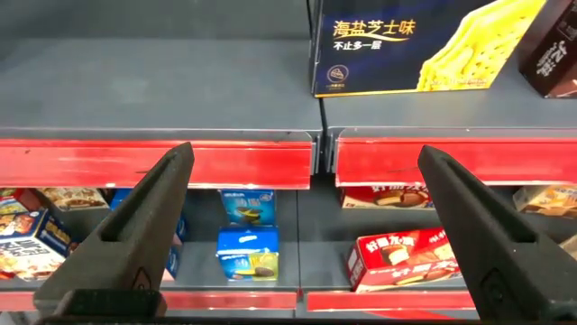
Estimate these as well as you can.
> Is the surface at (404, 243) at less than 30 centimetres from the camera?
Nope
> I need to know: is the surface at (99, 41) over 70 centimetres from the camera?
Nope
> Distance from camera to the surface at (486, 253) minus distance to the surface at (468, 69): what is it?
About -15.7 centimetres
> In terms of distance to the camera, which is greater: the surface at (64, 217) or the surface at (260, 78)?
The surface at (64, 217)
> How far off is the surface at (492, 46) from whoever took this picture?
About 22.6 centimetres
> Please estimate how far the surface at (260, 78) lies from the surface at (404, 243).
About 37.8 centimetres
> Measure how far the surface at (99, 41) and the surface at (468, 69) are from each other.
About 35.3 centimetres
